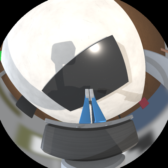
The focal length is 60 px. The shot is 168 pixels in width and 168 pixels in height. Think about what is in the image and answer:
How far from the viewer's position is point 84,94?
0.142 meters

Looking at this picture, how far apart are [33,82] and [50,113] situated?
0.219m

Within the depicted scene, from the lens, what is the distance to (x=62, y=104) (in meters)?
0.166

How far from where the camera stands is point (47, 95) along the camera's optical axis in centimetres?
14.2

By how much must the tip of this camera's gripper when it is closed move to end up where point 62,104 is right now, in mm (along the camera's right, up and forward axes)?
(-80, -50, 48)

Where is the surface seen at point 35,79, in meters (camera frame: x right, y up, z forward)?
(-0.159, 0.013, 0.137)

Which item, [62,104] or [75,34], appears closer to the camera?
[75,34]

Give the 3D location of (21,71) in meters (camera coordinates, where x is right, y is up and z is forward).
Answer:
(-0.231, 0.045, 0.113)

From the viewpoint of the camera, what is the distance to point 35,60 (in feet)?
0.341

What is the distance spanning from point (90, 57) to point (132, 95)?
0.266 m

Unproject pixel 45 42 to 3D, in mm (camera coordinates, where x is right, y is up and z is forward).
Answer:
(-90, 97, 83)

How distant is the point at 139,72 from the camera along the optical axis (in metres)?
0.131

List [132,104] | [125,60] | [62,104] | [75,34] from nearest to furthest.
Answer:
1. [75,34]
2. [125,60]
3. [62,104]
4. [132,104]

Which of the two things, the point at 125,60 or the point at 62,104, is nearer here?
the point at 125,60

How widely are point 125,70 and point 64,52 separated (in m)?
0.146

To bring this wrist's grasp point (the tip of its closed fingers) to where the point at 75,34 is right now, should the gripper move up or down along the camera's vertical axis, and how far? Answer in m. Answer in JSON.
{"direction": "up", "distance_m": 0.116}

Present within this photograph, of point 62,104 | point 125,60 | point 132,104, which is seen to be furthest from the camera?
point 132,104

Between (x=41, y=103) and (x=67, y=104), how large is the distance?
161mm

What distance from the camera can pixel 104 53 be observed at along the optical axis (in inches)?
3.50

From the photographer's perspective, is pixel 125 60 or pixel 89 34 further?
pixel 125 60

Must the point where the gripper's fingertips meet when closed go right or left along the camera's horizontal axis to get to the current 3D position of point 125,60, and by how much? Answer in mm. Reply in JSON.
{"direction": "right", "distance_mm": 99}

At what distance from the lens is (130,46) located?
90 millimetres

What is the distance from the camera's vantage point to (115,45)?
0.078 metres

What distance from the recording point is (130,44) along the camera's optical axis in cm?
8.7

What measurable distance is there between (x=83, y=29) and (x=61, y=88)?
145 mm

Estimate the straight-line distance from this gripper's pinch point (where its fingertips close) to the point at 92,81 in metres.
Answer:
0.023

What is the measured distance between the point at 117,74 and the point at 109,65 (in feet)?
0.103
